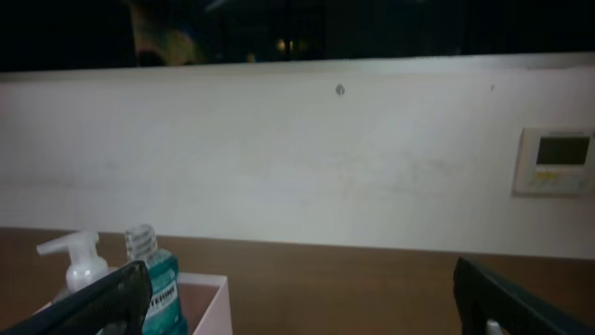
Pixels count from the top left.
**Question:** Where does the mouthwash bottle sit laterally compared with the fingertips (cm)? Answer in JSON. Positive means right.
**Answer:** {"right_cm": -16.3}

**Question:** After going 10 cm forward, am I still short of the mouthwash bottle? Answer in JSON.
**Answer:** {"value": true}

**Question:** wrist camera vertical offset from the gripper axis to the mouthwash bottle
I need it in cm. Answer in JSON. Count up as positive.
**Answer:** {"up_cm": -25.4}

